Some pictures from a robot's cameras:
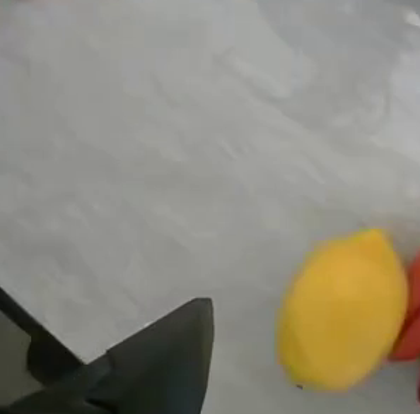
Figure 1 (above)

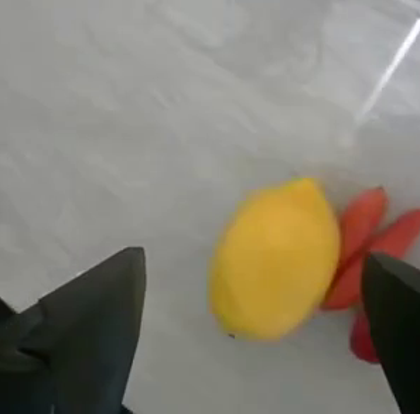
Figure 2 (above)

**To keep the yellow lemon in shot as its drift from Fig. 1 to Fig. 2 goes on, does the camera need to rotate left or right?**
left

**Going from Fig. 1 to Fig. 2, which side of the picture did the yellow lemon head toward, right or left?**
left

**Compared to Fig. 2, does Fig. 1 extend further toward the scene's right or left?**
left

